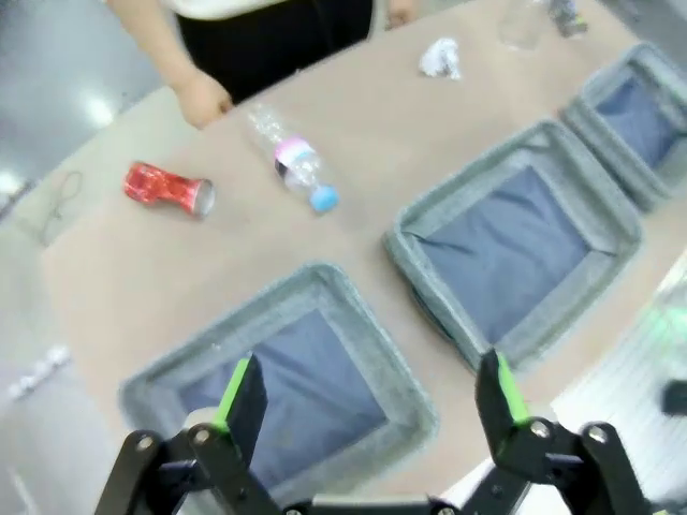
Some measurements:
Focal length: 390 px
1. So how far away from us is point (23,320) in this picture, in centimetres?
Estimated at 129.6 centimetres.
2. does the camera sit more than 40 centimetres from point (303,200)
Yes
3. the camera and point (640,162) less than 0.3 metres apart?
No
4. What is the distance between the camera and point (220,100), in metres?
Estimated at 0.591 metres.
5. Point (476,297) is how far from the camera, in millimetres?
456 millimetres from the camera.
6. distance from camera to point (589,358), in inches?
About 17.3 inches from the camera.
